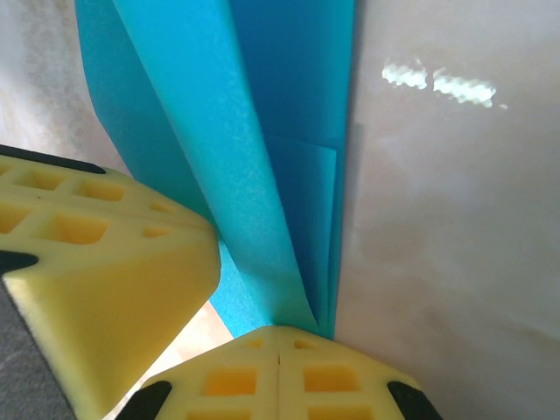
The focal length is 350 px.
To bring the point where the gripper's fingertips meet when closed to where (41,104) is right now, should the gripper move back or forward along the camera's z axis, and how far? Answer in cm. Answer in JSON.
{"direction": "forward", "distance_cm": 5.1}

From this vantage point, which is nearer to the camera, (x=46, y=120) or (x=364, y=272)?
(x=364, y=272)

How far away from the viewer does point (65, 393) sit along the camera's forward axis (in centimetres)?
5.5

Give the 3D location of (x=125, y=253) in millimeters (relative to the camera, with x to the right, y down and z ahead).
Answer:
(-28, 7, 63)

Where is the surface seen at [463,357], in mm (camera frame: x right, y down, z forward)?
(34, 27, 64)

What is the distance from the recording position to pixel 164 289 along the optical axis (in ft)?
0.23

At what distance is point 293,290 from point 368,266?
17 millimetres

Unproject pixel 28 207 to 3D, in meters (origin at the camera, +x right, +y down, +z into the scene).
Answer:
(-0.048, -0.001, 0.065)

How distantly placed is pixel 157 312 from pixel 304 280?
0.103ft

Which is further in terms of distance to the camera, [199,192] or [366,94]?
[199,192]

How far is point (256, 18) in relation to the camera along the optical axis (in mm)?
64

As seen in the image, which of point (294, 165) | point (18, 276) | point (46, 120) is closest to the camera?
point (18, 276)

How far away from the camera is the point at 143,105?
0.09 meters

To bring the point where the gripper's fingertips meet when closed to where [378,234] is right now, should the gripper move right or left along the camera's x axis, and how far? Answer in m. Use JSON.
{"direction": "right", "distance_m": 0.019}

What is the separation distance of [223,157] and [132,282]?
2.8 centimetres

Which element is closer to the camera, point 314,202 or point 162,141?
point 314,202

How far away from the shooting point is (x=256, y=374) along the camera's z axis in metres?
0.07

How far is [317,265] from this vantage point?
0.07 meters

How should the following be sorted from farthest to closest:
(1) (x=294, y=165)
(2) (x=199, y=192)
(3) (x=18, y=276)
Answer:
(2) (x=199, y=192)
(1) (x=294, y=165)
(3) (x=18, y=276)

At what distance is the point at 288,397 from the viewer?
5.8cm

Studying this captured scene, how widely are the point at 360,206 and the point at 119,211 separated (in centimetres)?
5.2

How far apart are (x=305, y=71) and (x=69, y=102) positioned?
0.11m

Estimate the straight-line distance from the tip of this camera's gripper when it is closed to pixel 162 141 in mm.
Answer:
65

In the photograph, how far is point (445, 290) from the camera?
0.205 ft

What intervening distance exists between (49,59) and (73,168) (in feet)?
0.24

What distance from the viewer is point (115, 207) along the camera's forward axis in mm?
76

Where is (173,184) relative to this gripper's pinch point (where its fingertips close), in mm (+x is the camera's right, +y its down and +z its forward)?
(-31, -44, 6)
